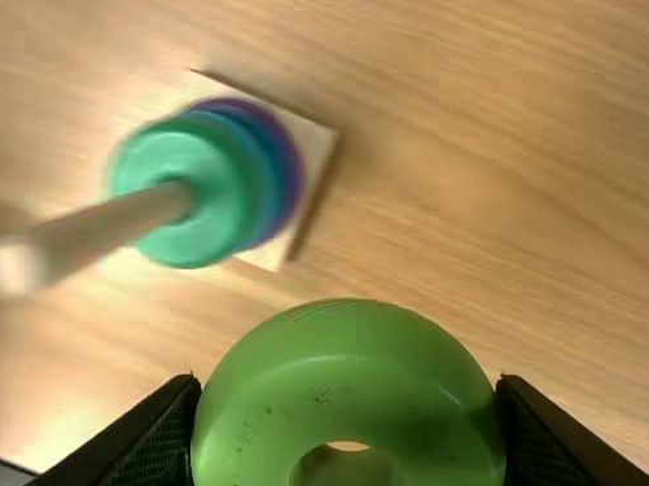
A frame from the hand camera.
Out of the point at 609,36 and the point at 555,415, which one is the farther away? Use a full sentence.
Depth comparison of the point at 609,36 and the point at 555,415: the farther is the point at 609,36.
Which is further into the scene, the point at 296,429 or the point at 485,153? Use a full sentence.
Measured from the camera, the farther of the point at 296,429 and the point at 485,153 is the point at 485,153.
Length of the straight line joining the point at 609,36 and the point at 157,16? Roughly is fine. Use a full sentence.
distance from the point at 609,36 to the point at 157,16 is roughly 9 inches
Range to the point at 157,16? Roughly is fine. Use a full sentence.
Relative to the camera, the point at 157,16 sits at a depth of 11 inches.
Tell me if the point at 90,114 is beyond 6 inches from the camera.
yes
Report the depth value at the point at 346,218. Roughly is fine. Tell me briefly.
The point at 346,218 sits 11 inches from the camera.
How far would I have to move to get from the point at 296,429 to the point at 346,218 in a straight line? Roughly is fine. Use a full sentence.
Measured point to point, the point at 296,429 and the point at 346,218 are 8 inches apart.
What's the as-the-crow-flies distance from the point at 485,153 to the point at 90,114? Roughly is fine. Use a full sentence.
The Euclidean distance from the point at 485,153 to the point at 90,114 measures 9 inches.
